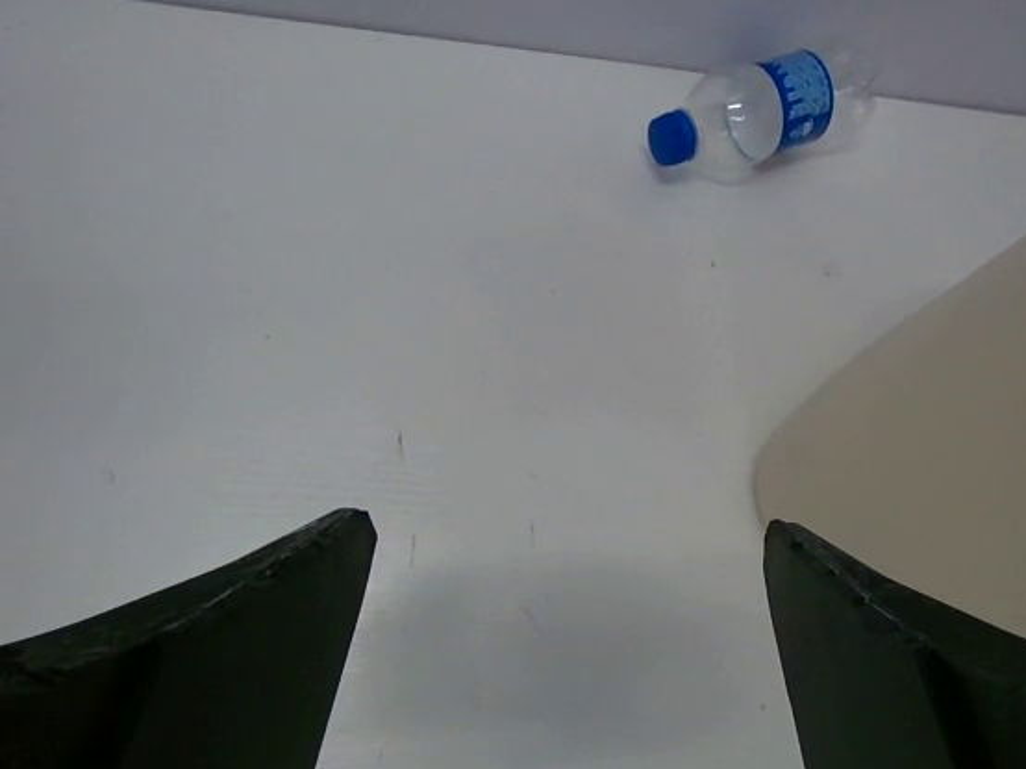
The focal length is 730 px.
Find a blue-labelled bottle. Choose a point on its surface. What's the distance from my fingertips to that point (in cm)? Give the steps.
Where the fingertips would meet: at (563, 533), depth ~ 14.9 cm
Blue-labelled bottle: at (760, 115), depth ~ 44.4 cm
Ahead = object depth - fingertip depth = 44.4 - 14.9 = 29.5 cm
Right of the fingertips ~ 10.9 cm
Down from the fingertips ~ -22.3 cm
Straight-line distance = sqrt(ahead**2 + right**2 + down**2) = sqrt(29.5**2 + 10.9**2 + (-22.3)**2) = 38.6 cm
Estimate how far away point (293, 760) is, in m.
0.115
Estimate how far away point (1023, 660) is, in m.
0.076
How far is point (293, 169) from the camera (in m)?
0.416
